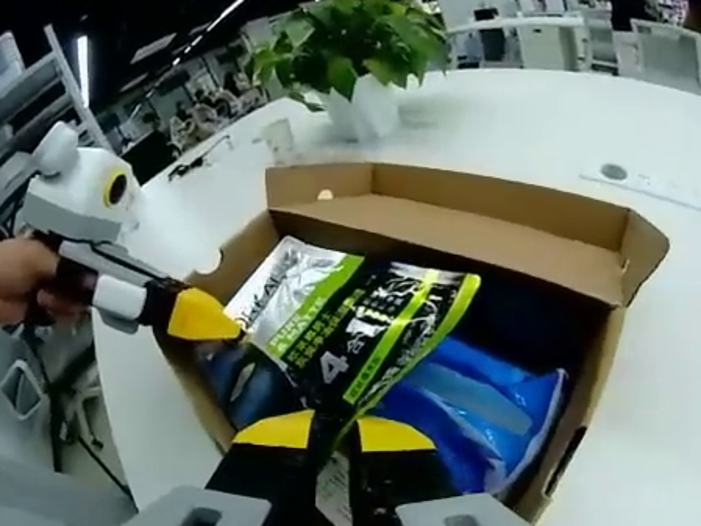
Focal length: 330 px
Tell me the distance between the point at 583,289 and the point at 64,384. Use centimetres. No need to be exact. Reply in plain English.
Straight-line distance, the point at 583,289 to the point at 64,384: 209 cm.
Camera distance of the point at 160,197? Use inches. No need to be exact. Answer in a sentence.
From where the picture was taken, the point at 160,197 is about 37 in away.
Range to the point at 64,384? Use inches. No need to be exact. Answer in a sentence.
The camera is separated from the point at 64,384 by 48 in.
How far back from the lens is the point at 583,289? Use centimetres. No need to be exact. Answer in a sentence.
Relative to the camera, the point at 583,289 sits at a depth of 13 cm.
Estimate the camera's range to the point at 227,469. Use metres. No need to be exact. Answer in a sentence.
The camera is separated from the point at 227,469 by 0.07 m.
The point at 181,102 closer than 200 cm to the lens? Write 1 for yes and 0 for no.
0
